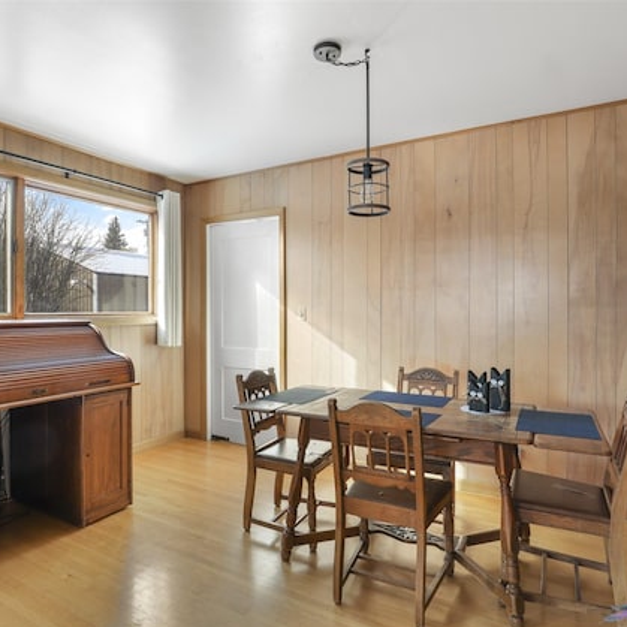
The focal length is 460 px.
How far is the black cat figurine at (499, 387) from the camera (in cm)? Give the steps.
Edge pixels: (497, 368), (497, 413)
Physical size ≈ 23.1 cm
Apparent size = 413 - 368 = 45 px
Depth = focal length × physical size / apparent size = 460 × 23.1 / 45 = 236.1 cm
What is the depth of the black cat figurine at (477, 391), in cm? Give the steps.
Edge pixels: (485, 371), (484, 413)
Physical size ≈ 22.0 cm
Apparent size = √((485 - 484)² + (413 - 371)²) = 42 px
Depth = focal length × physical size / apparent size = 460 × 22.0 / 42 = 241.0 cm
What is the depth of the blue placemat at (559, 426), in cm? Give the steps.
Edge pixels: (516, 420), (599, 430)
Physical size ≈ 39.2 cm
Apparent size = √((599 - 516)² + (430 - 420)²) = 84 px
Depth = focal length × physical size / apparent size = 460 × 39.2 / 84 = 214.7 cm
